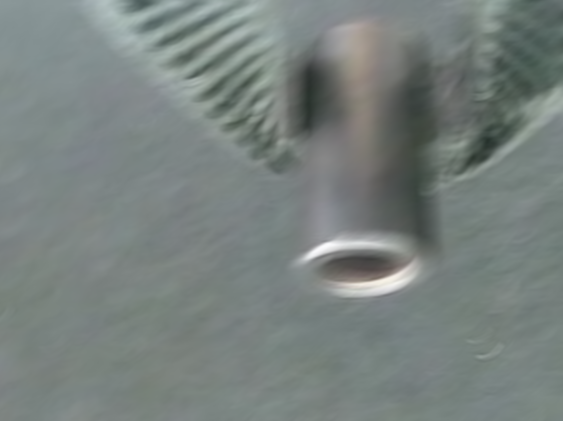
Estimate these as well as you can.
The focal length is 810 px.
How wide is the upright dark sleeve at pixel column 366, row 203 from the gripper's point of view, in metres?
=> 0.019
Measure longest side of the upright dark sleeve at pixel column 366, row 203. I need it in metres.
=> 0.041
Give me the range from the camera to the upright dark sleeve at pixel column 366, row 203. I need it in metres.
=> 0.109
